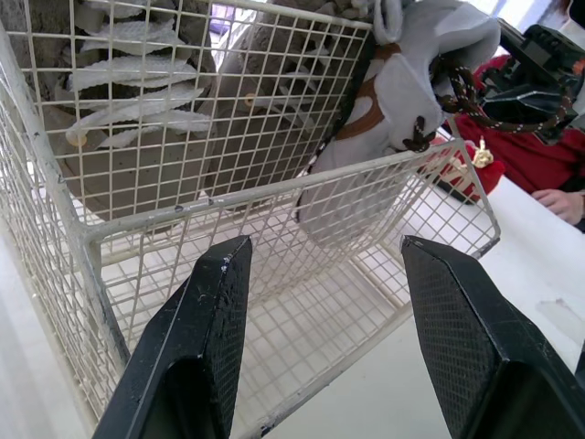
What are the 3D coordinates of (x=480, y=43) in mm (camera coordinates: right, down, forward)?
(98, -95, 191)

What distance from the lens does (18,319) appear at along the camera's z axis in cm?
20.4

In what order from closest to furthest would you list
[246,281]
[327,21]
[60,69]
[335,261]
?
[246,281] → [60,69] → [327,21] → [335,261]

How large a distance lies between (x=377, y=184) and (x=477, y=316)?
0.17 metres

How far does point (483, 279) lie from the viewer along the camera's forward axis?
0.228 ft

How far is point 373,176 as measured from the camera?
0.22 metres

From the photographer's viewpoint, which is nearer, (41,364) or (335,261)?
(41,364)

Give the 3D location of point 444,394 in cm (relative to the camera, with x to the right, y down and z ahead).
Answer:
(2.9, 3.5, 7.1)

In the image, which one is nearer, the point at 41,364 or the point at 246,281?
the point at 246,281

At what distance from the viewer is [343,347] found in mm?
272

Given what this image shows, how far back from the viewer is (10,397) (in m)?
0.18

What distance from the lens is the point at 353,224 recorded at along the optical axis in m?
0.25

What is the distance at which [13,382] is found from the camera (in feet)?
0.60

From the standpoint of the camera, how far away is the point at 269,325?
0.861ft

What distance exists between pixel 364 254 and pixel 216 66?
234mm

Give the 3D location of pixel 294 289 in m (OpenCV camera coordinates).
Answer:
(-0.001, 0.057, 0.296)

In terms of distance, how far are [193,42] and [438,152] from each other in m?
0.15

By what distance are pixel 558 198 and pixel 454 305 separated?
910 mm

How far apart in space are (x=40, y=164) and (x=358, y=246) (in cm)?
28.4

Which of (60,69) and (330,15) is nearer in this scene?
(60,69)

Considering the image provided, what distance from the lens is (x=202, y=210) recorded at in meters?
0.12

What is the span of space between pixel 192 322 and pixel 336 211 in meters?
0.18

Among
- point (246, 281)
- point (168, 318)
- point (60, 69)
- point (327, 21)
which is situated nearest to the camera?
point (168, 318)
